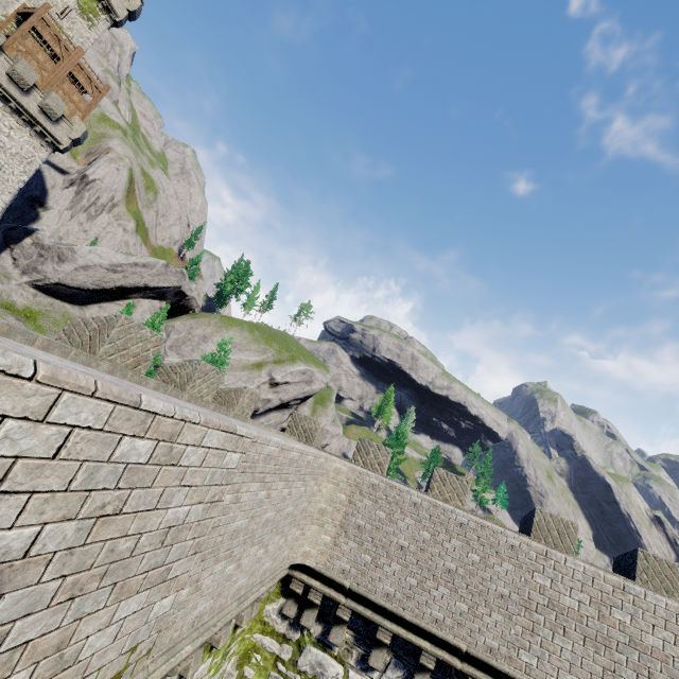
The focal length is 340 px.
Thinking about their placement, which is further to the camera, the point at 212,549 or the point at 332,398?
the point at 332,398

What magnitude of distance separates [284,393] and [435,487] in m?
39.3

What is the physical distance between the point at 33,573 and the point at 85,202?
225 feet

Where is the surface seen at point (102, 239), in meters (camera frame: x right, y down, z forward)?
(-38.17, -16.14, 54.66)

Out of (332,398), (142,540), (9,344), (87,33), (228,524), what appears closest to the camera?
(9,344)

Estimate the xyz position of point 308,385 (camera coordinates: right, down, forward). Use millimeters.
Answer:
(-4984, 7349, 54062)

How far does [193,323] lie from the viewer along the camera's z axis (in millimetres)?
47281

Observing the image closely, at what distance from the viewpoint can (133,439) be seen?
2.41 meters

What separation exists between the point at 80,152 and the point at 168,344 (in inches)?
1668

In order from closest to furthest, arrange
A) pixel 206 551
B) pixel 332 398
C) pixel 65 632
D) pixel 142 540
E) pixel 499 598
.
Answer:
pixel 65 632, pixel 142 540, pixel 206 551, pixel 499 598, pixel 332 398

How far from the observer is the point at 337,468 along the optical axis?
8.89m

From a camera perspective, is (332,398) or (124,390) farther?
(332,398)

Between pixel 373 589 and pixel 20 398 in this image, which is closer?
pixel 20 398

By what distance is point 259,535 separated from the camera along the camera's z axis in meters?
5.47

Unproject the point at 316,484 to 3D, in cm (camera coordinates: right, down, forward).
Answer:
(-55, 349, 818)

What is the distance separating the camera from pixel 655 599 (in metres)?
7.07

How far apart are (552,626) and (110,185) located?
7299cm

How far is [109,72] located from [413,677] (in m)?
101

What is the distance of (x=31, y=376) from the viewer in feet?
5.51

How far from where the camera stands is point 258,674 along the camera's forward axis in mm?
8039

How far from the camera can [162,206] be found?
232ft

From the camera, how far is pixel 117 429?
88.8 inches

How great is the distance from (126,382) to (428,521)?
7.73 meters
